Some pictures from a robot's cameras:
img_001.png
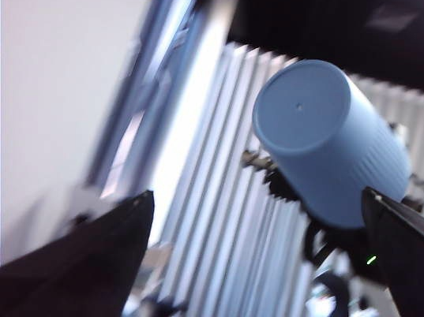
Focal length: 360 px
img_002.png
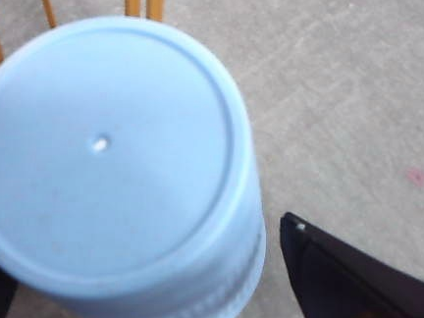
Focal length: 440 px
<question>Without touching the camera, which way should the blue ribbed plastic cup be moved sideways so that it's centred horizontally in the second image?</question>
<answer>right</answer>
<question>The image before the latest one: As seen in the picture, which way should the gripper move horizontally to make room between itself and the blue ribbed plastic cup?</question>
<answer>left</answer>
